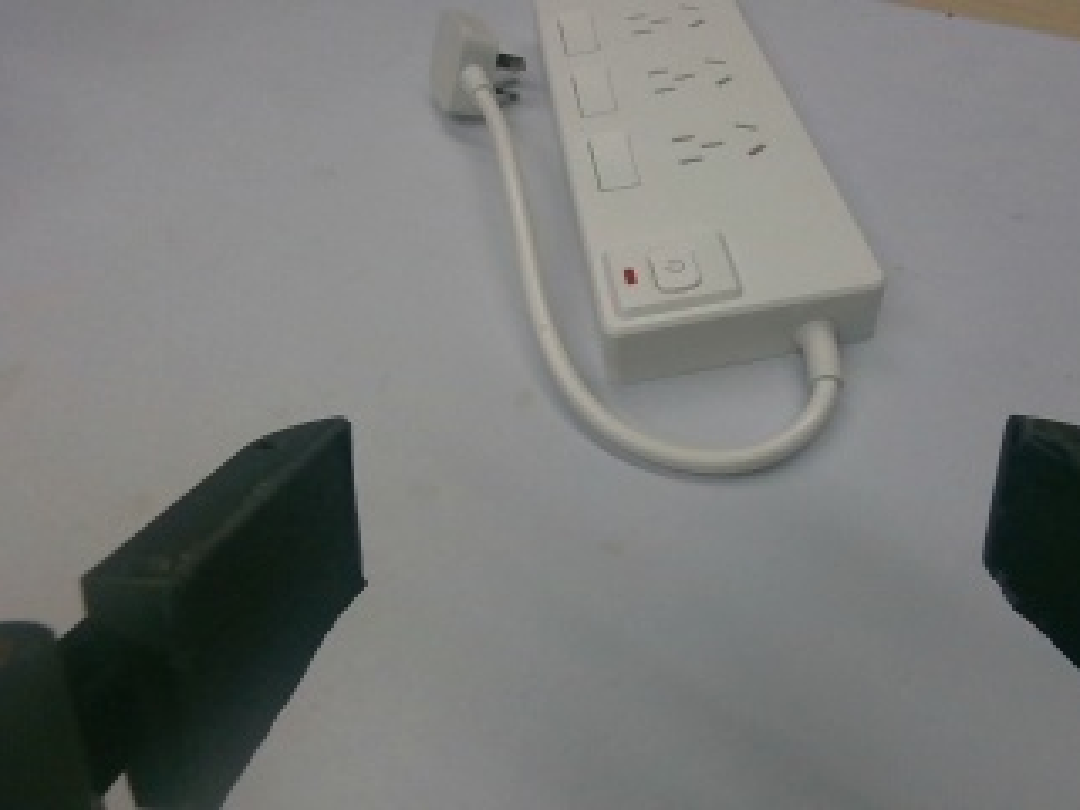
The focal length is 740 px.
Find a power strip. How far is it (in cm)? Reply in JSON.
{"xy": [727, 244], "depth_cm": 22.8}
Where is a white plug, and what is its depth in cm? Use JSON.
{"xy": [467, 42], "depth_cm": 29.5}
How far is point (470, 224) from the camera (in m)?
0.284
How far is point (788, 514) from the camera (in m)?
0.203
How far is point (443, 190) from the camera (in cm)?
29.9
